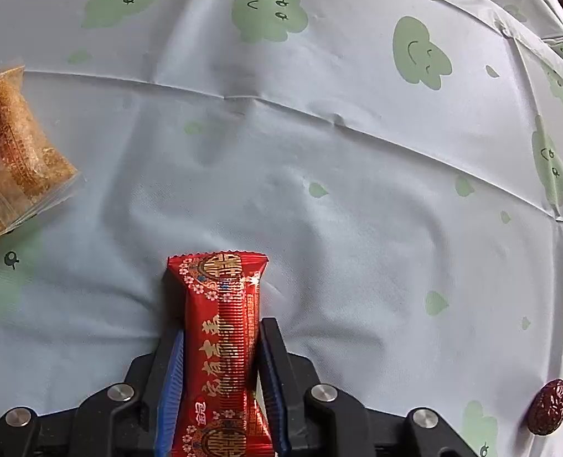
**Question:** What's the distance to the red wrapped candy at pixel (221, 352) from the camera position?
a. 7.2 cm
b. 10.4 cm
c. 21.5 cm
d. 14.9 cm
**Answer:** b. 10.4 cm

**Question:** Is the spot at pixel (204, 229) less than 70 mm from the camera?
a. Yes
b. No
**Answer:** b. No

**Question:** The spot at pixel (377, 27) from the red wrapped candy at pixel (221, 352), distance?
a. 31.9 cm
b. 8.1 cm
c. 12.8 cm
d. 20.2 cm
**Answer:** d. 20.2 cm

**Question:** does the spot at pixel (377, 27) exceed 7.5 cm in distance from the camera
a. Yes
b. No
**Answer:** a. Yes

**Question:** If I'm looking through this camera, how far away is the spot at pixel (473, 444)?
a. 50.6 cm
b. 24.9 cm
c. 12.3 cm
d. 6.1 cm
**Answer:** c. 12.3 cm

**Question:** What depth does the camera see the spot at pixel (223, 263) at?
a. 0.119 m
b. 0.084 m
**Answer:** a. 0.119 m

